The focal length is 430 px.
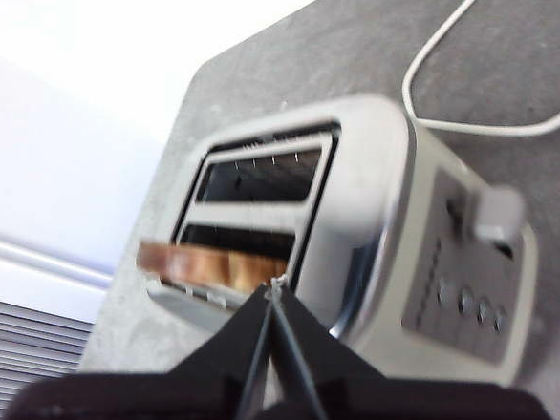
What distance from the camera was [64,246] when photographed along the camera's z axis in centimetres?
120.4

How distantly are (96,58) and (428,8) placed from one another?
817 mm

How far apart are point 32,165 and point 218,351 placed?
1.192 meters

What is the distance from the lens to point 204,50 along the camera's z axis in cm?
99.5

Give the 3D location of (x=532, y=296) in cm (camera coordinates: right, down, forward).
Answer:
(16.2, 5.6, 27.8)

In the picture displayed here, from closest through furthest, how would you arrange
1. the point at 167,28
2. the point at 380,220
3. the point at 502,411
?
1. the point at 502,411
2. the point at 380,220
3. the point at 167,28

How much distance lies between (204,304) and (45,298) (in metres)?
1.143

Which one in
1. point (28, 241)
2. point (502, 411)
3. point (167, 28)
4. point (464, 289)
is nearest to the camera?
point (502, 411)

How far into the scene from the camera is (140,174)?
1239mm

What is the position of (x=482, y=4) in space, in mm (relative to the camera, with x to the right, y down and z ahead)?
(208, -212, 445)

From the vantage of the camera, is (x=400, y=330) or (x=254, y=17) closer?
(x=400, y=330)

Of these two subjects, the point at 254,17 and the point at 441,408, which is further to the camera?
the point at 254,17

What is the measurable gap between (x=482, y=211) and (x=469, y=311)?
0.059 meters

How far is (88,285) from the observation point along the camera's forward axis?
4.163 feet

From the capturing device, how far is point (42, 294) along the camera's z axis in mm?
1214

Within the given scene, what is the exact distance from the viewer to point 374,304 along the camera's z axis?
19.4 cm

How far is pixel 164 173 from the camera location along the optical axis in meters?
1.056

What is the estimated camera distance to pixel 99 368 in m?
0.811

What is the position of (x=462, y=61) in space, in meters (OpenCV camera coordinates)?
(0.183, -0.150, 0.436)

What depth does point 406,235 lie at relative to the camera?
0.202 m

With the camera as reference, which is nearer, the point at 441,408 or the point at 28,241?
the point at 441,408

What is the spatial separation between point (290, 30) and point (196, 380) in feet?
2.539

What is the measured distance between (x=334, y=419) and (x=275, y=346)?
2.03 inches
